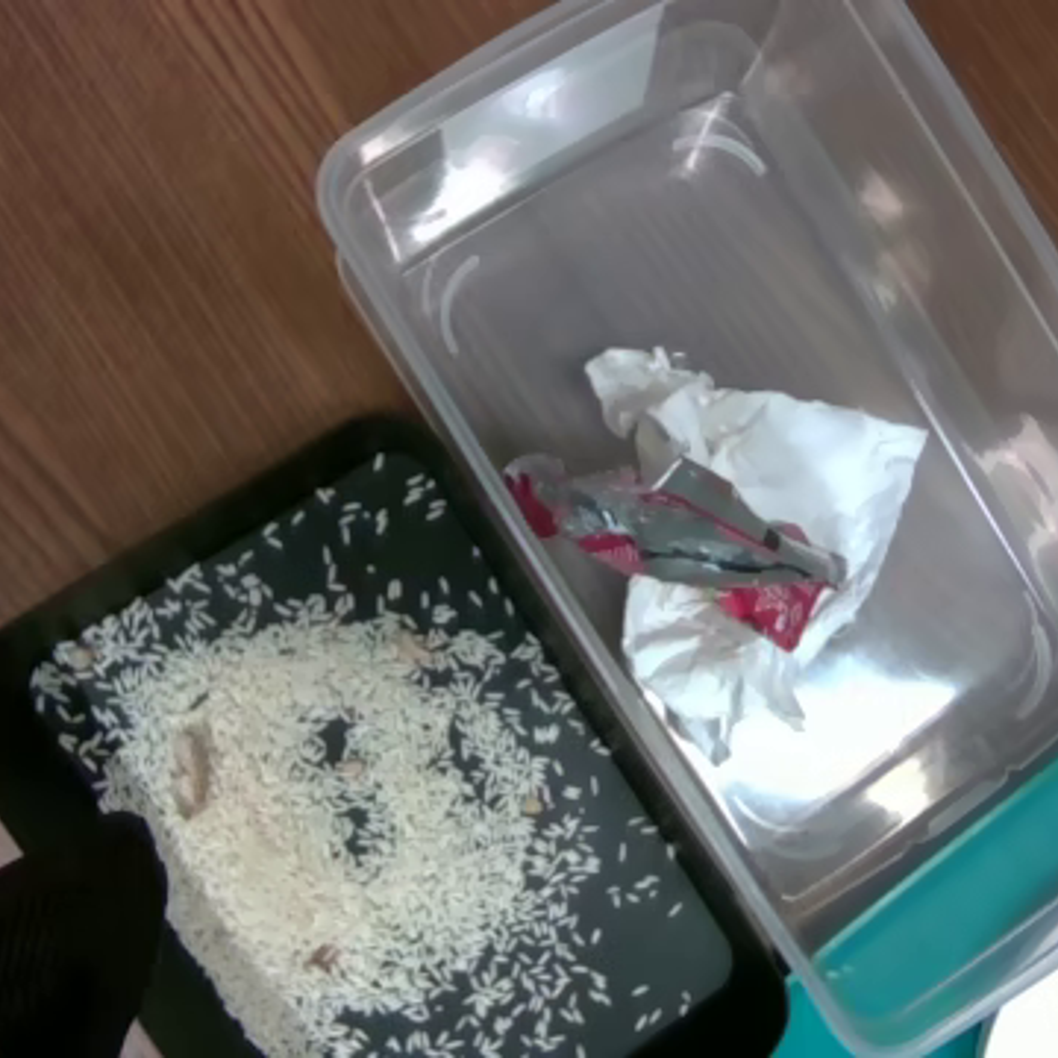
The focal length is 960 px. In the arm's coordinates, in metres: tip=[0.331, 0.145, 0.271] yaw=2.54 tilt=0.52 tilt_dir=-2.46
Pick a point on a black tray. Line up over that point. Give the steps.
Black tray: pixel (10, 739)
Going straight down, the gripper lands at: (505, 649)
Gap right in the image: about -0.177 m
Gap up in the image: about -0.032 m
Image right, in the arm's axes = (cos(yaw), sin(yaw)) = (cos(2.54), sin(2.54)) = (-0.824, 0.566)
Image up, in the arm's axes = (-sin(yaw), cos(yaw)) = (-0.566, -0.824)
Move = gap right * image right + gap up * image up = -0.177 * (-0.824, 0.566) + (-0.032) * (-0.566, -0.824) = (0.164, -0.074) m
Goal = tip + move = (0.331, 0.145) + (0.164, -0.074) = (0.495, 0.071) m
Distance to move = sqrt(0.164^2 + (-0.074)^2) = 0.180 m
Lined up before moving (within 0.02 m)? 0.180 >= 0.02, so no
